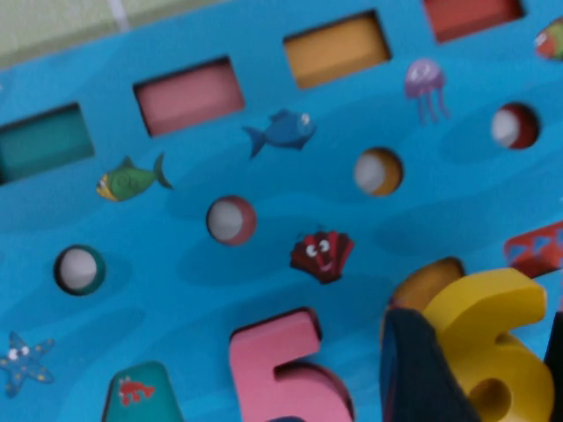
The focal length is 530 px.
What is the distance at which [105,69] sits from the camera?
0.14 m

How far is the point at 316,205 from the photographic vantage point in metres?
0.14

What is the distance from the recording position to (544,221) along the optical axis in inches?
5.64

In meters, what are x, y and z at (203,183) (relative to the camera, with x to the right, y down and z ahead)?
(-0.021, -0.009, 0.140)

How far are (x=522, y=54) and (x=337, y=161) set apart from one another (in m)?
0.06

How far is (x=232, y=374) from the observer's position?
0.431 ft

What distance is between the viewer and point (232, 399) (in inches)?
5.45

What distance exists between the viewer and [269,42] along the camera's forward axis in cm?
14.2

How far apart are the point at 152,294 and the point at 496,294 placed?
0.271 feet

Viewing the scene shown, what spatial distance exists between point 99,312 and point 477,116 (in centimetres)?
11.1

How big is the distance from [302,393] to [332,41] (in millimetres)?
92

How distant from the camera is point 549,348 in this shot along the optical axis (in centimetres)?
11.7

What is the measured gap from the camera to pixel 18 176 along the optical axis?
0.469 ft

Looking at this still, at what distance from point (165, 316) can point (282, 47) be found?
0.252ft

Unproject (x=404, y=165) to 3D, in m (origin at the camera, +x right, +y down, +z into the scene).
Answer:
(0.032, -0.013, 0.142)

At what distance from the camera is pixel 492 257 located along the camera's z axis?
0.14 m

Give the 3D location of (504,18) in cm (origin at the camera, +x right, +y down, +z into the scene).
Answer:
(6.0, -5.4, 14.7)

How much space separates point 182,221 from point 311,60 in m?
0.06
